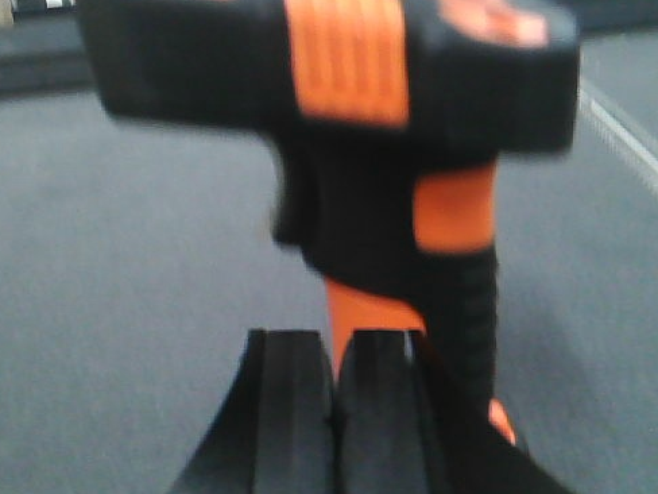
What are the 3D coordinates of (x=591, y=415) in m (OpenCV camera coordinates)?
(0.095, 0.061, 0.248)

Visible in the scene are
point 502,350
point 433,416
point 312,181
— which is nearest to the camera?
point 433,416

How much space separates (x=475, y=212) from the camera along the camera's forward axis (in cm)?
15.7

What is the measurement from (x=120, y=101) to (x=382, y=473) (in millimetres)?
80

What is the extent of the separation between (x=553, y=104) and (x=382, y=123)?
0.108 feet

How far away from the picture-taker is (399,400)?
0.10 m

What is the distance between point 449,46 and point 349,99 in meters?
0.02

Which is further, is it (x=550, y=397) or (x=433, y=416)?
(x=550, y=397)

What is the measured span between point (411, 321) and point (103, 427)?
0.506 ft

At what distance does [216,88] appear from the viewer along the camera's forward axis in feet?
0.40

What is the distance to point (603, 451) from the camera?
23.4 cm

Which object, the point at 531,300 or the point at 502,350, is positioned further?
the point at 531,300

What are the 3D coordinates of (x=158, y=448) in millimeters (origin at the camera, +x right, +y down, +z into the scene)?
(-63, 74, 254)

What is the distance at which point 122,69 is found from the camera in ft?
0.39

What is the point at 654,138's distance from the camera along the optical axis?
453 mm

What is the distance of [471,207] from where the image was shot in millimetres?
156

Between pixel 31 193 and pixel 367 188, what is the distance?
0.39m

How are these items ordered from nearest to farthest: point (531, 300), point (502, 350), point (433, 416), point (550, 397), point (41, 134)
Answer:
point (433, 416) < point (550, 397) < point (502, 350) < point (531, 300) < point (41, 134)

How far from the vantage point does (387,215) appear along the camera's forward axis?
0.15 m

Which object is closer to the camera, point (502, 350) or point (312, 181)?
point (312, 181)

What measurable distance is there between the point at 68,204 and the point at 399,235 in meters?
0.35

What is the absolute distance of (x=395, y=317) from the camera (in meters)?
0.17

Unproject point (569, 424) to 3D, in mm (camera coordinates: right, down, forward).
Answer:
(86, 63, 245)
